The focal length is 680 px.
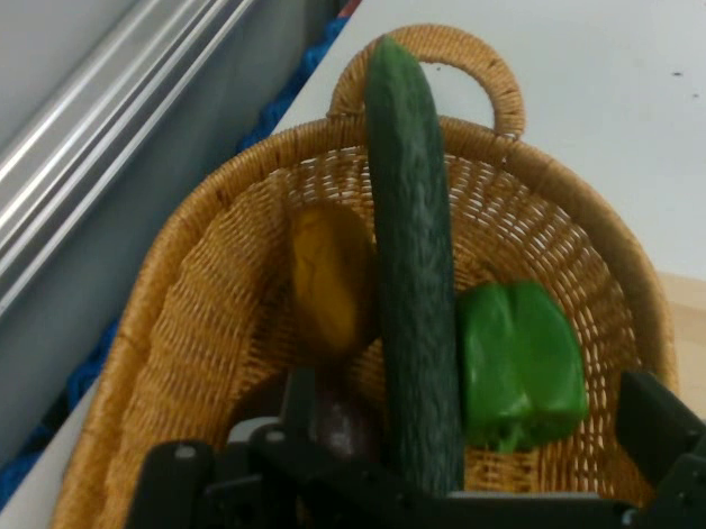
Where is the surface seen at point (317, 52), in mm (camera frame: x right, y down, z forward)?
(-41, -246, 787)

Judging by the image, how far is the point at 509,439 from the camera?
0.334 meters

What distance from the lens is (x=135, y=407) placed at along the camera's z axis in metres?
0.331

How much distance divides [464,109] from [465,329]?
224mm

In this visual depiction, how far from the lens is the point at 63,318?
2.027 ft

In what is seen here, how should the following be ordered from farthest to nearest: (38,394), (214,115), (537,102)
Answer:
(214,115), (38,394), (537,102)

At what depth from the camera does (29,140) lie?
1.682 ft

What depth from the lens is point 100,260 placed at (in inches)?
25.13

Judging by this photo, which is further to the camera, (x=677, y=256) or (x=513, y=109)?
(x=677, y=256)

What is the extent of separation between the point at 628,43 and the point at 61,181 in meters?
0.452

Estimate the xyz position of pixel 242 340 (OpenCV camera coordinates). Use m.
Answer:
(-0.064, 0.044, 0.393)

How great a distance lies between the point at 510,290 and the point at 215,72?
471 millimetres

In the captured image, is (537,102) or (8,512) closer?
(8,512)

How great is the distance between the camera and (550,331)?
333 mm

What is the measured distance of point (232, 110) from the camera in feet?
2.535

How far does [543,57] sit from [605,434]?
309 mm

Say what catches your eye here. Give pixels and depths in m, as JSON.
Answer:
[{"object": "yellow vegetable", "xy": [329, 282], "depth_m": 0.354}]

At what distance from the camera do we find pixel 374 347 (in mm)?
374
